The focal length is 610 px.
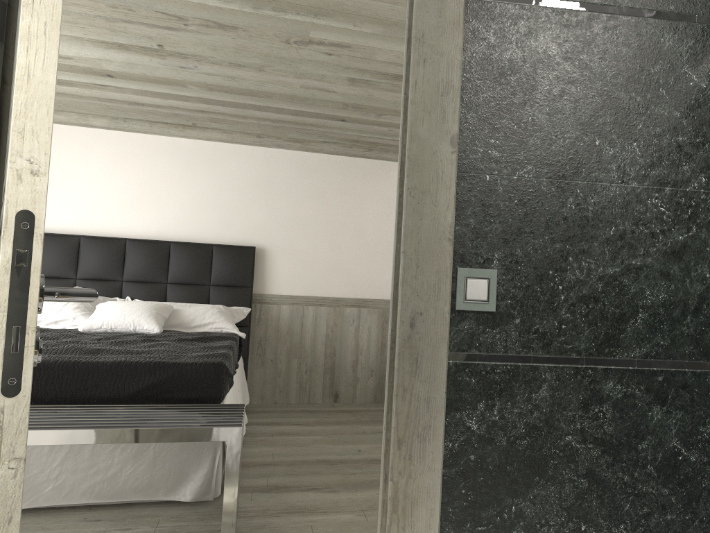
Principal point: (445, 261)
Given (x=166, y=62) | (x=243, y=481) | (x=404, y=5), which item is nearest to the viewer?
(x=404, y=5)

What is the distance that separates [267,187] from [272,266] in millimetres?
839

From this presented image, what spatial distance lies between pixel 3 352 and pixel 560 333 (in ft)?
4.66

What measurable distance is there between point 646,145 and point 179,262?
5.25 m

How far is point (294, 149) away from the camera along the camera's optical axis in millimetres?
6501

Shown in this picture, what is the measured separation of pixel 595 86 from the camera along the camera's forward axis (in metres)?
1.93

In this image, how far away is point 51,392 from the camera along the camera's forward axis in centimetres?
326

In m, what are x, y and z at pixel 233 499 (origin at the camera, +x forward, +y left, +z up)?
(2.91, 1.02, -1.14)

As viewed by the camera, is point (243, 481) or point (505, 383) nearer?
point (505, 383)

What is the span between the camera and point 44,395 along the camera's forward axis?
324 cm

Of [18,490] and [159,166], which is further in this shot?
[159,166]

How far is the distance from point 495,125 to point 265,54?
2757mm

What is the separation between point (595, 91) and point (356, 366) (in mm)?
5192

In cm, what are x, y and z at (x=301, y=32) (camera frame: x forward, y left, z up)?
(370, 88, 140)

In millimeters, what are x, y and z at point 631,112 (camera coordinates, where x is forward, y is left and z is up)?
(1941, -595, 480)

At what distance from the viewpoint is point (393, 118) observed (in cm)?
544

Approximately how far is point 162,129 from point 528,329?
5.42 m

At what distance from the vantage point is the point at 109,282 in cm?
584

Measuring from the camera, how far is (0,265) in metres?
0.86

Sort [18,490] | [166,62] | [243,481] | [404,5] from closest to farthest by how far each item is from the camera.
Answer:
[18,490] → [404,5] → [243,481] → [166,62]

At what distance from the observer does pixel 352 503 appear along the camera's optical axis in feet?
11.6

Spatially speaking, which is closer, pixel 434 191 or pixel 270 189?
pixel 434 191

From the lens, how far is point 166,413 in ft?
10.3
